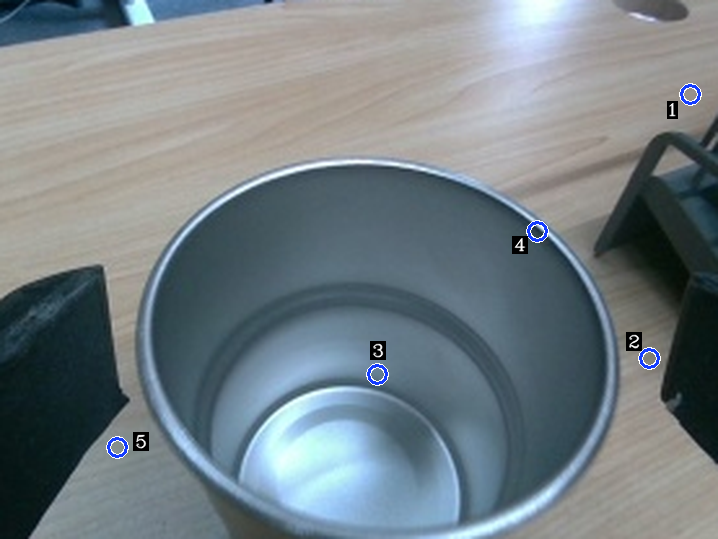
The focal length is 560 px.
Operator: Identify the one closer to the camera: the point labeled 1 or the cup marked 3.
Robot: cup marked 3
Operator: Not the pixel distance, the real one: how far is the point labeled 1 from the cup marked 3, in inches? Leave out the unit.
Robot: 10
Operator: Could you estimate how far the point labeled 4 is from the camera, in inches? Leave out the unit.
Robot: 4
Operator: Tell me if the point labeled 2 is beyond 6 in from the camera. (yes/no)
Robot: yes
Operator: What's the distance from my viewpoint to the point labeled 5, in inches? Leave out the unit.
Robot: 6
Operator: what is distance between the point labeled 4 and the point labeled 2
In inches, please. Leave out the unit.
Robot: 4
